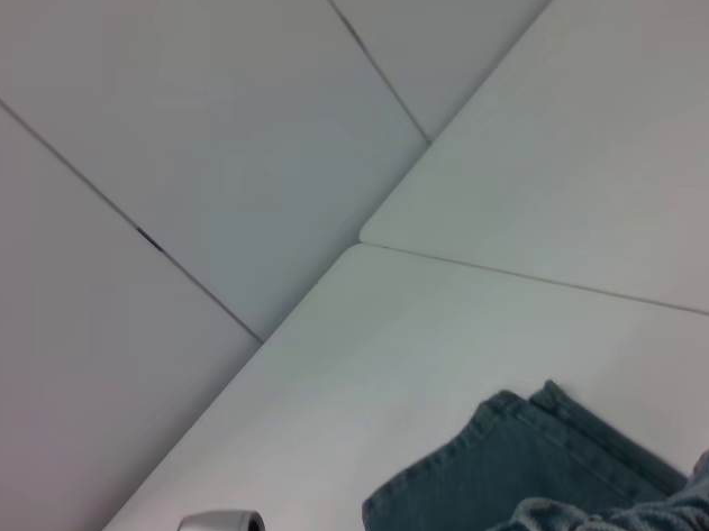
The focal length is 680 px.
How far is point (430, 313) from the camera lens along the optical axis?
29.14 inches

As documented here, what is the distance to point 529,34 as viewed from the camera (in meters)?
1.067

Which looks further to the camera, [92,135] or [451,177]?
[451,177]

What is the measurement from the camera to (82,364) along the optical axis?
813 mm

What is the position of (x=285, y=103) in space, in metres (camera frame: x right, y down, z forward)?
(-0.089, -0.212, 0.893)

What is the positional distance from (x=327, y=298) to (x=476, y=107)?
0.373 m

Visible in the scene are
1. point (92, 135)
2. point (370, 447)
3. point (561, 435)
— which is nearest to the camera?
point (561, 435)

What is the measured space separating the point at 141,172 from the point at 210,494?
37.9 cm

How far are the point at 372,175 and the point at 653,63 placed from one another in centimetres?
38.9

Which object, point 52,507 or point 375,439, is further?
point 52,507

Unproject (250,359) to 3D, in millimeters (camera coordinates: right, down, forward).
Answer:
(-140, 126, 912)

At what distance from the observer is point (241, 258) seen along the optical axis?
903mm

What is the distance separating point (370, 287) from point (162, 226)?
266 millimetres

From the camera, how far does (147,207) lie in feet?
2.702

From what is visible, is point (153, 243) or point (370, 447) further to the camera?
point (153, 243)

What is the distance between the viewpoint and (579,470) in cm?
49.4

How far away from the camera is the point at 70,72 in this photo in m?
0.748

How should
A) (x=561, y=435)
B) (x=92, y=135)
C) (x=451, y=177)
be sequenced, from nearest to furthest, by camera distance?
(x=561, y=435)
(x=92, y=135)
(x=451, y=177)

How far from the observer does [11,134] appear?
2.389ft

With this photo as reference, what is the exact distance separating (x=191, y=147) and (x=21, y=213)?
0.670 feet

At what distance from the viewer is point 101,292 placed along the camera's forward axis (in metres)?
0.811

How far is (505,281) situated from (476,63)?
0.477m

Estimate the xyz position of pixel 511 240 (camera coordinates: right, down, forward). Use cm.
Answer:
(17.1, -2.7, 73.8)
